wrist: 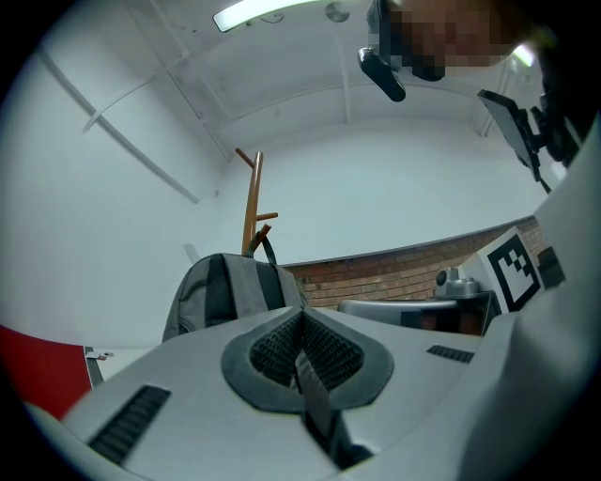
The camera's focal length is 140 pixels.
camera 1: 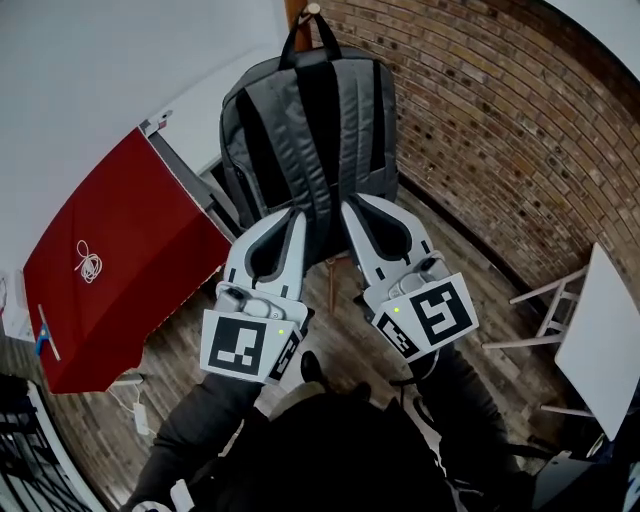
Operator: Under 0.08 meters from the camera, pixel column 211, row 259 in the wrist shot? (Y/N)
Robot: N
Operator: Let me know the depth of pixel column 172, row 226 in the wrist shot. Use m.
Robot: approx. 1.01 meters
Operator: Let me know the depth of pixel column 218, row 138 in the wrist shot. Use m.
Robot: approx. 1.49 meters
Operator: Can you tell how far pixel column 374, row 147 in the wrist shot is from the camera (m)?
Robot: approx. 1.17 meters
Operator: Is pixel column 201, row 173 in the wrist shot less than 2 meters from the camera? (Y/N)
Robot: Y
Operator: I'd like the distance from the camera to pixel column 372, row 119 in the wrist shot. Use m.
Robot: approx. 1.33 meters
